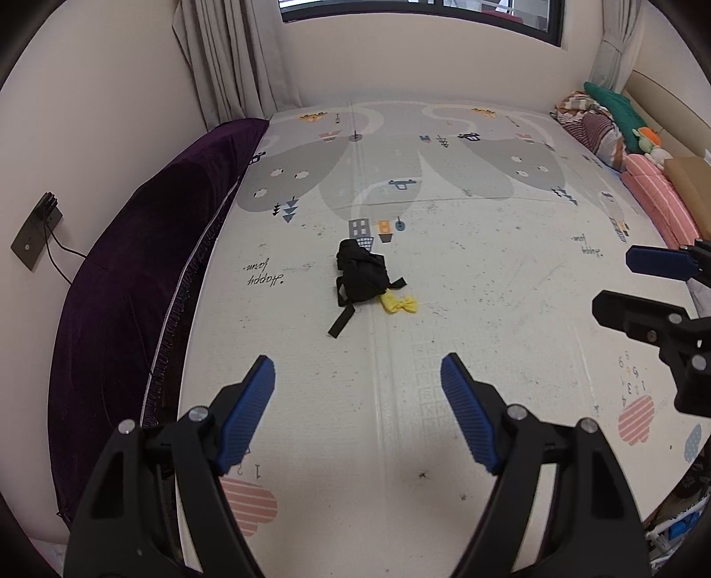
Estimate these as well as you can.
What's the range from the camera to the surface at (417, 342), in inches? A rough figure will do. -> About 18 in.
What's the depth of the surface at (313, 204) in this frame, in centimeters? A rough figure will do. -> About 65 cm.
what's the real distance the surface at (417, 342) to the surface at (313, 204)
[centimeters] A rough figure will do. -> About 42 cm.
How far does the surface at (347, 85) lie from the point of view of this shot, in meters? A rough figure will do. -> About 1.06 m.
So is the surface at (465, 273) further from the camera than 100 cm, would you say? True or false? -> False.
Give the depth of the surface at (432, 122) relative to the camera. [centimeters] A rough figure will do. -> About 90 cm.
